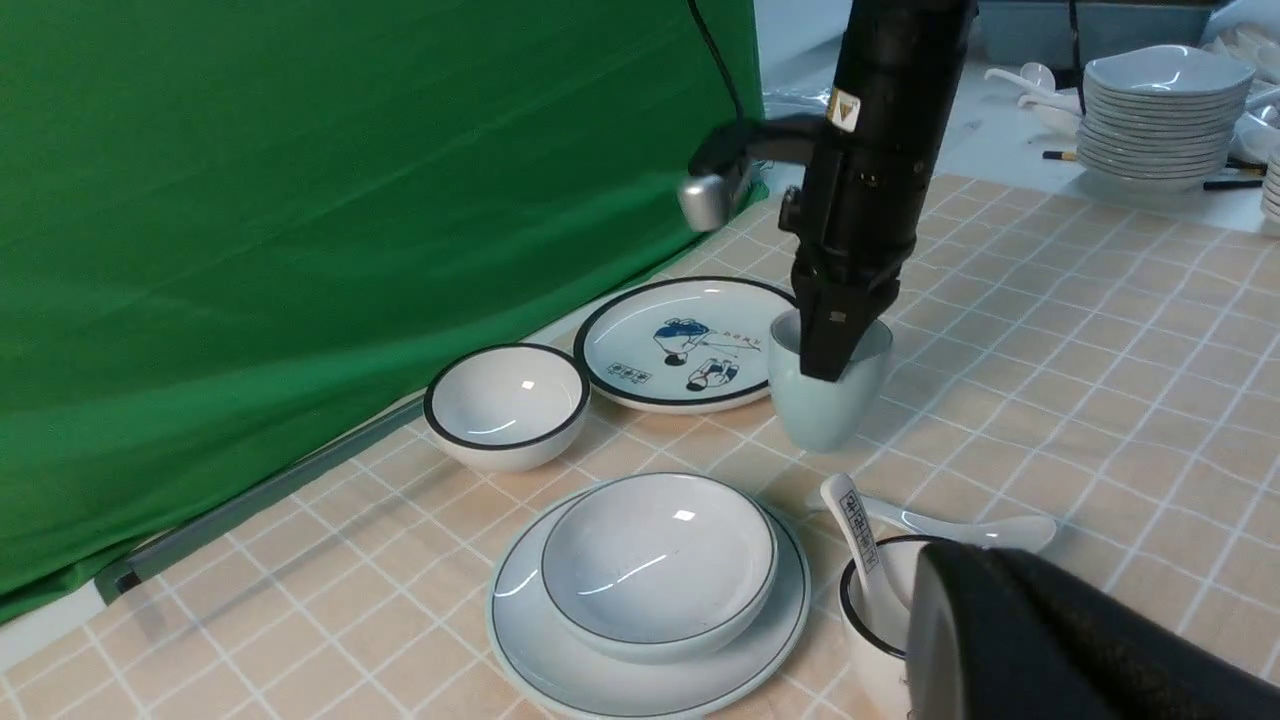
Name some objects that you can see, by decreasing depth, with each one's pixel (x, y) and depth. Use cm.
- white spoon: [1063, 123], 103.0 cm
- white bowl: [1109, 180], 90.6 cm
- white bowl: [1167, 70], 85.7 cm
- white bowl: [1093, 91], 84.8 cm
- white bowl: [1098, 124], 84.8 cm
- white bowl: [1129, 167], 84.2 cm
- white bowl: [1133, 146], 82.9 cm
- white bowl: [1227, 116], 80.5 cm
- stack of white bowls: [1163, 118], 80.2 cm
- white plate with drawing: [695, 345], 73.4 cm
- white bowl: [511, 407], 65.0 cm
- green cloth: [233, 235], 59.7 cm
- white spoon: [1032, 533], 53.3 cm
- white cup: [817, 415], 53.1 cm
- white bowl: [655, 568], 53.0 cm
- white spoon: [889, 617], 43.7 cm
- white bowl: [879, 665], 39.5 cm

